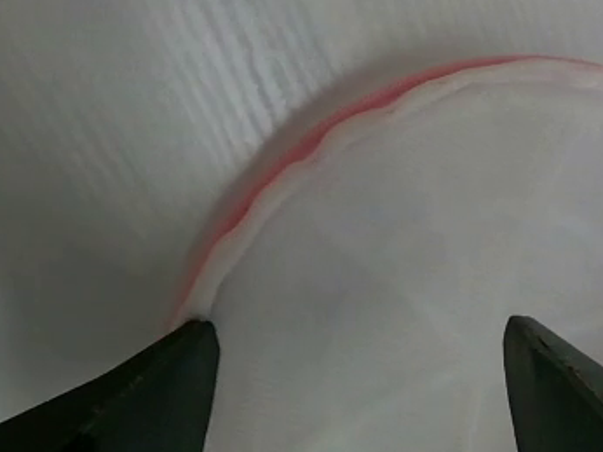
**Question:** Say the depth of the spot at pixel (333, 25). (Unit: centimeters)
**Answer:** The camera is 14.5 centimeters from the spot at pixel (333, 25).

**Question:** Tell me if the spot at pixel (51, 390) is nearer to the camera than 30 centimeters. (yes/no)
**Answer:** yes

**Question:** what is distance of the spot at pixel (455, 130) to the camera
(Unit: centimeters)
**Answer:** About 15.9 centimeters from the camera.

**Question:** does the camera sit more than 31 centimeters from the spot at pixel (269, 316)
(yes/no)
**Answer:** no

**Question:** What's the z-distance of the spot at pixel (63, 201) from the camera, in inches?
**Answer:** Close to 5.2 inches.

